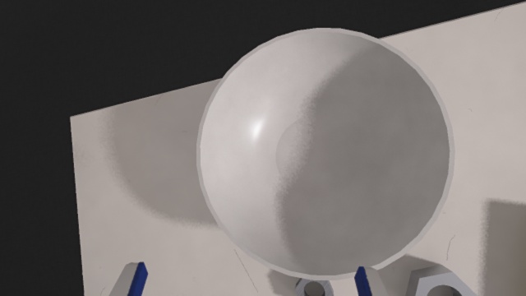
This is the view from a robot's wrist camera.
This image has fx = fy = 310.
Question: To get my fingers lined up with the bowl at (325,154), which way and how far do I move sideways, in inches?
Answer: right by 2

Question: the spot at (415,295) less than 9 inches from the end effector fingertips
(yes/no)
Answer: yes

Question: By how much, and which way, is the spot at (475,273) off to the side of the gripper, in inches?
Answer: right by 6

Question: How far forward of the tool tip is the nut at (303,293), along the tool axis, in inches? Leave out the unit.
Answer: 2

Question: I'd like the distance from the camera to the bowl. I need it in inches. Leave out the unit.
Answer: 10

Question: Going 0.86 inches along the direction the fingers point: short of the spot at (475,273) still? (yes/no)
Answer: yes

